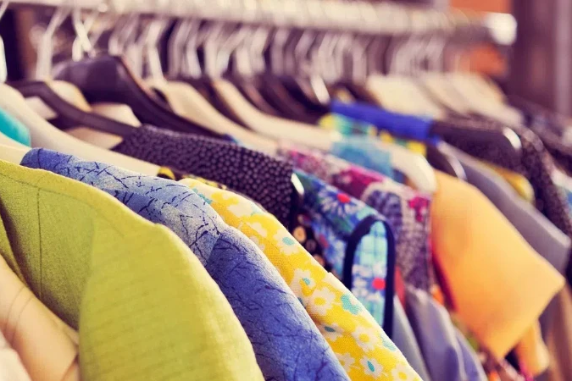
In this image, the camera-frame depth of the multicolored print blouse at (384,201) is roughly 120.9 cm.
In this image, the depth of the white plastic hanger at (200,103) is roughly 136.8 cm.
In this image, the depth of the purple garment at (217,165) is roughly 115.1 cm.
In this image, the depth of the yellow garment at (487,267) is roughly 126.5 cm.
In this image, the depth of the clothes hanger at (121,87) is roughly 128.2 cm.
